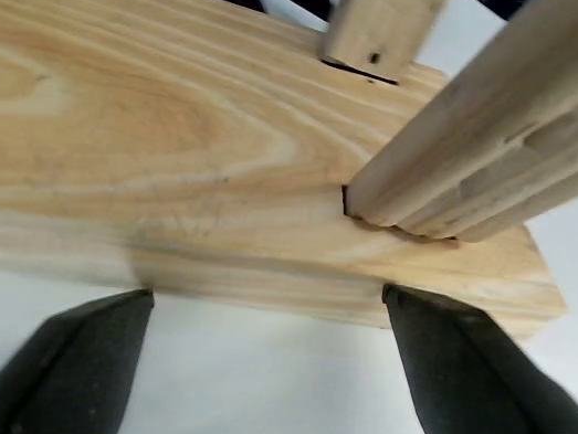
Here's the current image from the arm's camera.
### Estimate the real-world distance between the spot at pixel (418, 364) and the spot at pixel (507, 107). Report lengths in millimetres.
57 millimetres

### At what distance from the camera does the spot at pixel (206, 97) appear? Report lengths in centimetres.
12.4 centimetres

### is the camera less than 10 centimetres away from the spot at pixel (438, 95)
Yes

